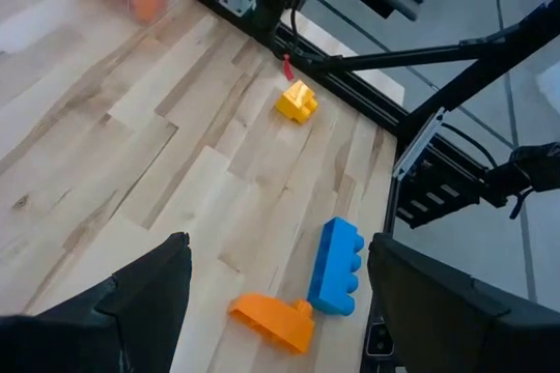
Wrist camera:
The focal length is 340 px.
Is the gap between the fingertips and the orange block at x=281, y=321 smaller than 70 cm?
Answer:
yes
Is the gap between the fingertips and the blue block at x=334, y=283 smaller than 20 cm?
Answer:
no
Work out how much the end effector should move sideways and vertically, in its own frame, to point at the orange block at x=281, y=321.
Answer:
right: 2.4 cm; down: 21.4 cm
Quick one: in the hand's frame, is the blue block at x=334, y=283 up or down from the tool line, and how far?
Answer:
down: 20.7 cm
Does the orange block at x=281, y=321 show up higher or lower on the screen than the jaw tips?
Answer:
lower
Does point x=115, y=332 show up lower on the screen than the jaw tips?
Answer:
yes
